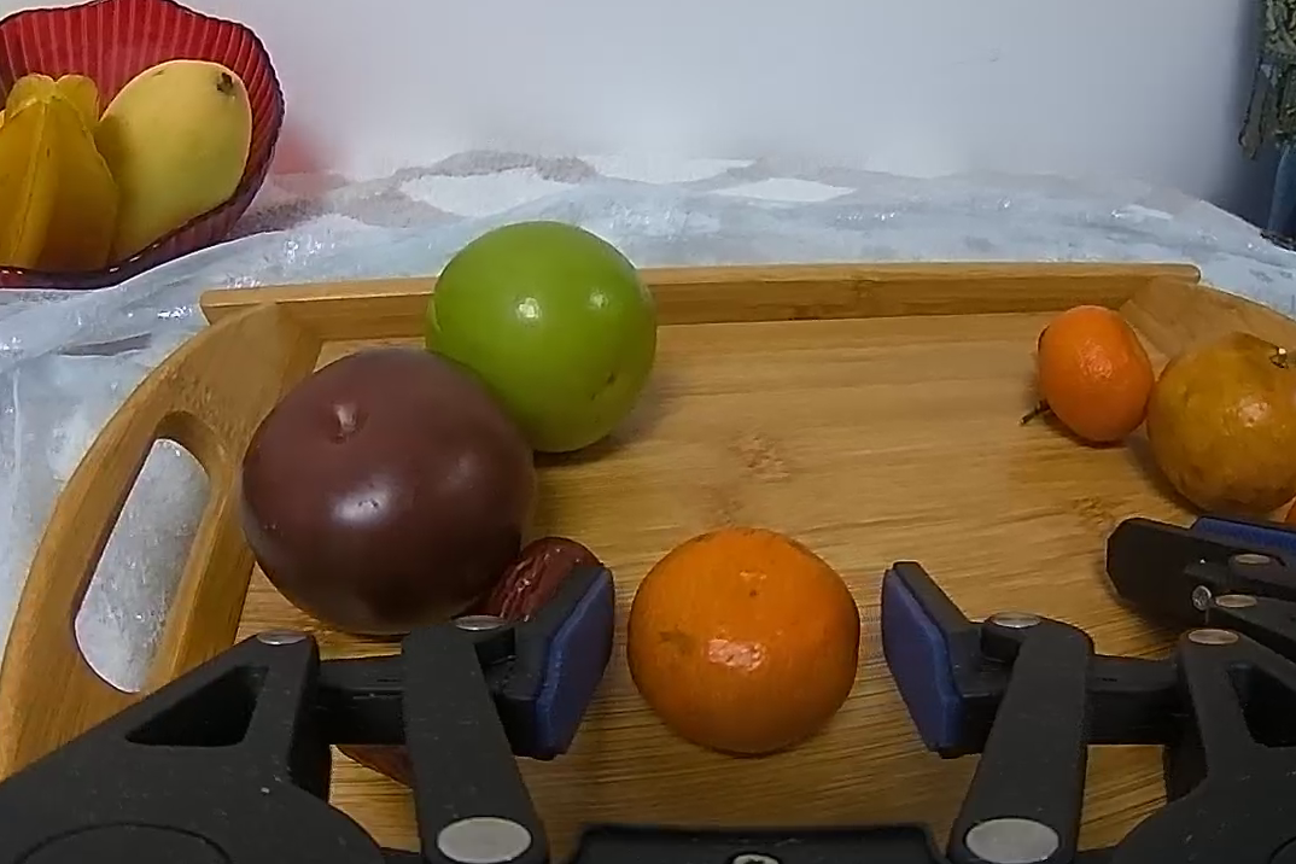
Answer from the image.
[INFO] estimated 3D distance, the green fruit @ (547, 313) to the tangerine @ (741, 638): 9.6 centimeters
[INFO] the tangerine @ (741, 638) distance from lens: 14.7 centimeters
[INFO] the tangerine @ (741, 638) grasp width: 4.2 centimeters
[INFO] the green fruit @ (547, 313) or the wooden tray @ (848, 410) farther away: The wooden tray
